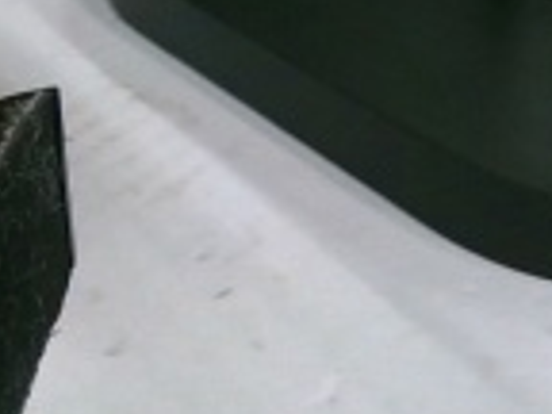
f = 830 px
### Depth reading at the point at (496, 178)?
21.3 centimetres

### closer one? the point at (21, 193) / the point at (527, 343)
the point at (21, 193)

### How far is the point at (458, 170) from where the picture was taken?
22.0 centimetres

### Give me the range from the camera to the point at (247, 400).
19.9 centimetres

